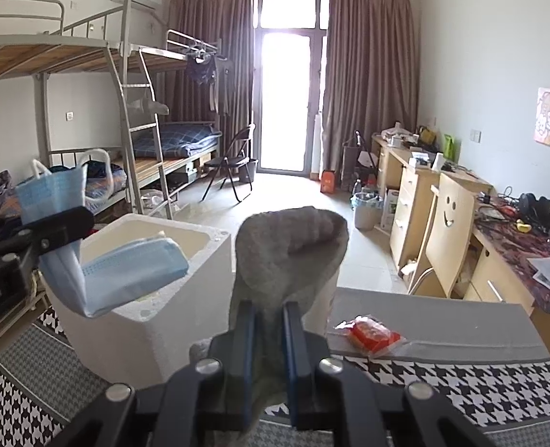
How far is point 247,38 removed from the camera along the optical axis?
10.437 feet

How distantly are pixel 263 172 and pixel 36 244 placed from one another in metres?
3.958

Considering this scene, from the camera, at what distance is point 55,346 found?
1.071 ft

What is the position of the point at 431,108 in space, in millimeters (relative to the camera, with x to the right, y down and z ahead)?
(1693, -1259, 2690)

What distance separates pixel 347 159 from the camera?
10.326 feet

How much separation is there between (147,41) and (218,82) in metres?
1.188

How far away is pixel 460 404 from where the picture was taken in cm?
27.7

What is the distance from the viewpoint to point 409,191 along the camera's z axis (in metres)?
1.737

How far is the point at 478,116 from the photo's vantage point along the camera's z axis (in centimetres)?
168.0

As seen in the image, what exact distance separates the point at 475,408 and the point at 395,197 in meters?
2.288

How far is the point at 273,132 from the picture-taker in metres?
3.781

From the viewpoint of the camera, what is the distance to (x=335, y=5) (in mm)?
2852

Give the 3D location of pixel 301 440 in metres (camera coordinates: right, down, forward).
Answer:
(0.031, 0.235, 0.257)

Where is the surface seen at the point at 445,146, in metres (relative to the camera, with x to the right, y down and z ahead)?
(1.478, -0.682, 2.188)

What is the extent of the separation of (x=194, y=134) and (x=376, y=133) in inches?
87.01

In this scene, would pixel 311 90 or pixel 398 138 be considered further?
pixel 311 90

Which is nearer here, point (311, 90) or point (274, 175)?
point (311, 90)

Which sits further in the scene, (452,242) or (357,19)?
(357,19)

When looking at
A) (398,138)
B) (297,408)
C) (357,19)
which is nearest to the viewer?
(297,408)

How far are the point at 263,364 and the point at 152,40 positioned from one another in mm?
4249

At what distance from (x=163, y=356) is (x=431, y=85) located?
339.5 cm

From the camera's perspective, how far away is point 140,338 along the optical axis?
0.214 meters

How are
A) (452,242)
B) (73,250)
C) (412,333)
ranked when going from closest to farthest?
1. (73,250)
2. (412,333)
3. (452,242)
